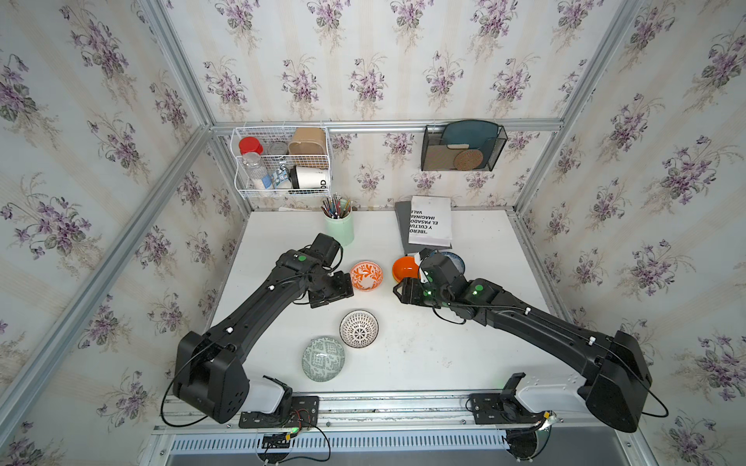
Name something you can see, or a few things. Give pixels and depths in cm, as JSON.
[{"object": "brown white patterned bowl", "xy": [359, 329], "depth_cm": 87.7}, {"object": "teal plate", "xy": [481, 136], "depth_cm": 97.2}, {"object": "white wire basket", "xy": [272, 162], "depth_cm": 95.5}, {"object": "white black cylinder", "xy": [301, 177], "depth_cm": 93.7}, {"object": "white ribbed vent strip", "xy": [239, 445], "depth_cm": 70.3}, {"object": "clear plastic bottle", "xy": [254, 167], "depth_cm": 86.8}]
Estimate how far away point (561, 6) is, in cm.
74.6
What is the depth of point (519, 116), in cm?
97.1
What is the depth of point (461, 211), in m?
1.24
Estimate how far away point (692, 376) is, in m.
0.61
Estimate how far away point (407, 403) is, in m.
0.76
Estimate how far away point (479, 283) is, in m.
0.58
